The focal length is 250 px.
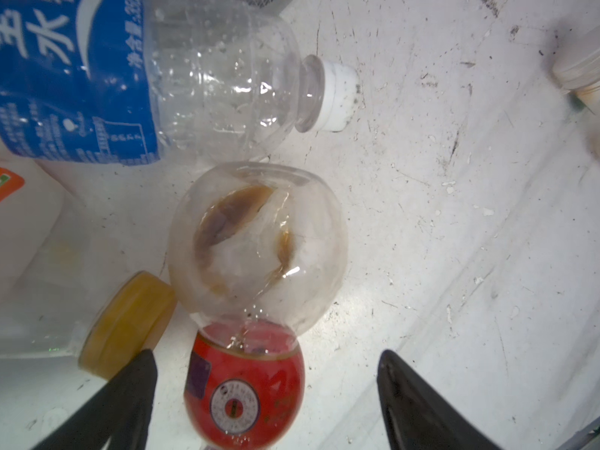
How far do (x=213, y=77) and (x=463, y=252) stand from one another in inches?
7.61

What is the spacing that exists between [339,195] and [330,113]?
2.20 inches

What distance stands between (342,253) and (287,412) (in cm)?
8.8

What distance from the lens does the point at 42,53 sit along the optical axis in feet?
0.204

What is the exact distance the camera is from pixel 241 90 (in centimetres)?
9.5

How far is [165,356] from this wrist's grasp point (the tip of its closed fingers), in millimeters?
75

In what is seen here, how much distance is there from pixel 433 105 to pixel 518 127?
76 mm

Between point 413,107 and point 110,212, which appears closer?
point 110,212

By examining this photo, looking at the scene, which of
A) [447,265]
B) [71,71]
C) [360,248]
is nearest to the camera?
[71,71]

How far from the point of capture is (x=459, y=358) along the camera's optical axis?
194mm

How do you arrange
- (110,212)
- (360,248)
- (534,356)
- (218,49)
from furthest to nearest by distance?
(534,356) → (360,248) → (110,212) → (218,49)

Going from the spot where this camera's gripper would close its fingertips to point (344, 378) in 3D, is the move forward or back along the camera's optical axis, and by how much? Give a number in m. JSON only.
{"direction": "forward", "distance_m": 0.072}

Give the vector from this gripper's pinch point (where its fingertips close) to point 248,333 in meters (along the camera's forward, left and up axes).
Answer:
(0.001, 0.008, 0.011)

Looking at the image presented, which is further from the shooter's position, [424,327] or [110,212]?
[424,327]

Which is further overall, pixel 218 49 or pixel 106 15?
pixel 218 49

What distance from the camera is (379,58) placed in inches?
6.84

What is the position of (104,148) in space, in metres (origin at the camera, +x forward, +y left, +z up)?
(0.082, 0.070, 0.026)

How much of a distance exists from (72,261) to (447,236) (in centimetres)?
23.1

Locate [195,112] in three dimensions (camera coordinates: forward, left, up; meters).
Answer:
(0.089, 0.039, 0.039)

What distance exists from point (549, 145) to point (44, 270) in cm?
34.8

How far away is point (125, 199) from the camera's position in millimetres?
125

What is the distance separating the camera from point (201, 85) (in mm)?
87

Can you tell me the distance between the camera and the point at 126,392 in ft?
0.228

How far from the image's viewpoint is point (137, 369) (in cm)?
7.7

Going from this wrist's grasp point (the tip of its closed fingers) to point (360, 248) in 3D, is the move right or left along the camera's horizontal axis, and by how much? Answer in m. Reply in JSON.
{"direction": "right", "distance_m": 0.050}

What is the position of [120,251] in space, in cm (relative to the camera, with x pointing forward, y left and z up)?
(12.4, 9.6, -1.3)

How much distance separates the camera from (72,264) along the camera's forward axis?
4.61 inches
